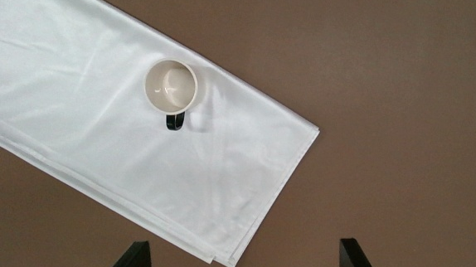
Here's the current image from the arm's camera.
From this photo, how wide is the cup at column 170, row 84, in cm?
Around 9.6 centimetres, I'd say.
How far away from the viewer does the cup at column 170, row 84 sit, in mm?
Roughly 628 millimetres from the viewpoint.
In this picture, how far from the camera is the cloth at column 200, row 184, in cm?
The depth is 64.6 centimetres.
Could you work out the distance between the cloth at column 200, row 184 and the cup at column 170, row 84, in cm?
20.8 centimetres
